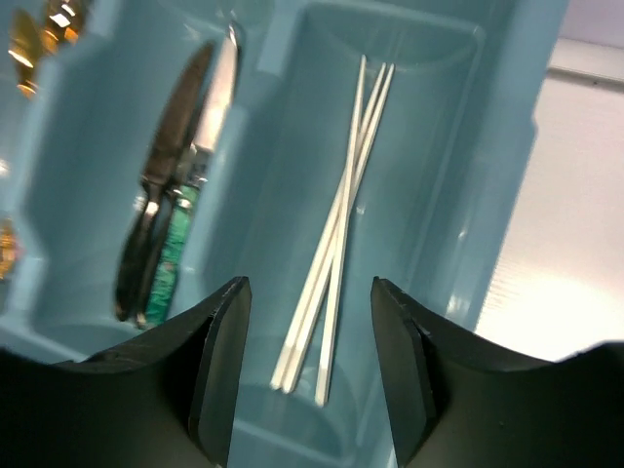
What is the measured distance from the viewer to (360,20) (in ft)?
0.733

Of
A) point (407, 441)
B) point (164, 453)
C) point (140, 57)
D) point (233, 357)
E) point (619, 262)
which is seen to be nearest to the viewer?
point (164, 453)

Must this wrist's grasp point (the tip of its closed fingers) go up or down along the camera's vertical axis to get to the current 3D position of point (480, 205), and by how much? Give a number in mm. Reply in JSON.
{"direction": "up", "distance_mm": 33}

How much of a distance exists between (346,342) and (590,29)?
0.834 feet

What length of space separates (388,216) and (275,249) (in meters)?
0.078

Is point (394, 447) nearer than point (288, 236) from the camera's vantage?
Yes

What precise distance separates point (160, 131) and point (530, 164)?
257 millimetres

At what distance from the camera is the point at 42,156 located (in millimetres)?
228

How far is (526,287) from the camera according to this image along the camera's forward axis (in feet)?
0.804

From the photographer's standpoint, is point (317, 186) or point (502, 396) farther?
point (317, 186)

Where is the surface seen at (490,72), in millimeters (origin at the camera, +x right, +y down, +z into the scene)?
(85, -75, 178)

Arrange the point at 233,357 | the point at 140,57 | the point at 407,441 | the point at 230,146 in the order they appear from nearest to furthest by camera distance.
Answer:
the point at 407,441
the point at 233,357
the point at 230,146
the point at 140,57

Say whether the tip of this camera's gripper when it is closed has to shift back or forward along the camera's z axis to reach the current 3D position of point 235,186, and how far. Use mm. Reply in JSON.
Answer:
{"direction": "forward", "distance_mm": 60}

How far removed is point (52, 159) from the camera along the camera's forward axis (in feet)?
0.767

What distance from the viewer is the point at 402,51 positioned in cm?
23.9

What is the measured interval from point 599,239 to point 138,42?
330mm

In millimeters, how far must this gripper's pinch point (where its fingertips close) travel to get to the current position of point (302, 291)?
116

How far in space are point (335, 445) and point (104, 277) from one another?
0.653 feet

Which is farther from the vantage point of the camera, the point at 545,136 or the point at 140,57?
the point at 140,57

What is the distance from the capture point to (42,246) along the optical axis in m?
0.245

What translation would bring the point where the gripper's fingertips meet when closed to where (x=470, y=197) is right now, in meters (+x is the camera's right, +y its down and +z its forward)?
(0.071, -0.036, 0.018)

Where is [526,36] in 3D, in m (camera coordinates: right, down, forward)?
(0.095, -0.085, 0.165)

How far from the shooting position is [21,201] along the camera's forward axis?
0.744ft

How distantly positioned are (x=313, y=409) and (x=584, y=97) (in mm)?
268

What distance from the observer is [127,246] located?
280 millimetres

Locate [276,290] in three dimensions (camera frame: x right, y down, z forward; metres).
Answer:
(-0.022, 0.040, 0.265)

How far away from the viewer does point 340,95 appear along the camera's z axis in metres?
0.261
